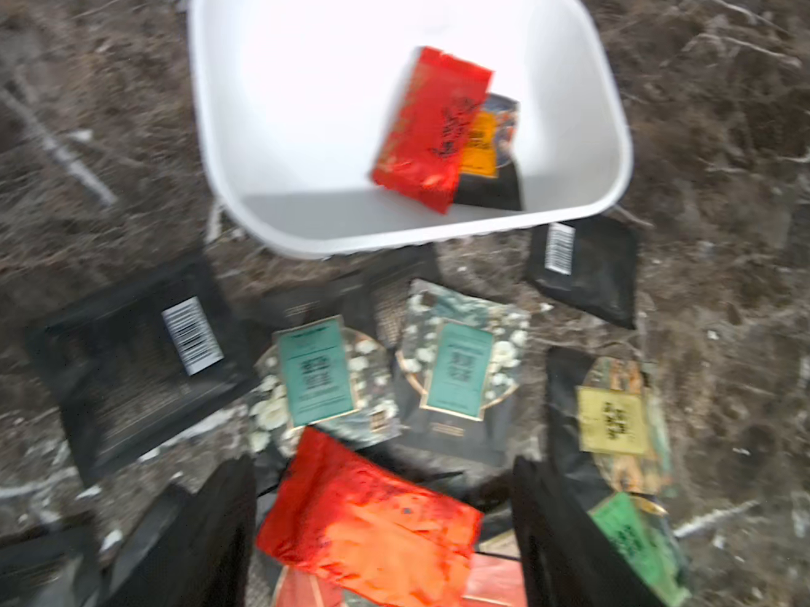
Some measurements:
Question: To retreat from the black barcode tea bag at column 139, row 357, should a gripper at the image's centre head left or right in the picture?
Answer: Right

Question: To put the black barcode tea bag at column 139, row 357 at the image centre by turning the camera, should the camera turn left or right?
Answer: Left

